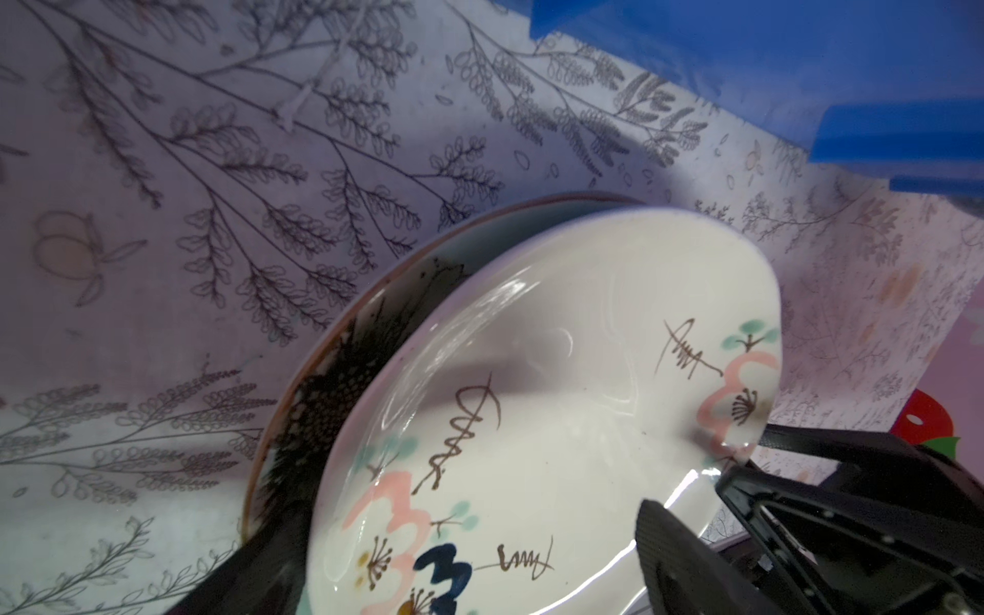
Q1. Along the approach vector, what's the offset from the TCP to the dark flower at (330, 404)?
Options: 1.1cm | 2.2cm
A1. 1.1cm

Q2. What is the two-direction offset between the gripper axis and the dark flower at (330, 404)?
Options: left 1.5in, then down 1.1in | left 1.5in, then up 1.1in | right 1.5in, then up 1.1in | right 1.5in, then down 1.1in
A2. left 1.5in, then up 1.1in

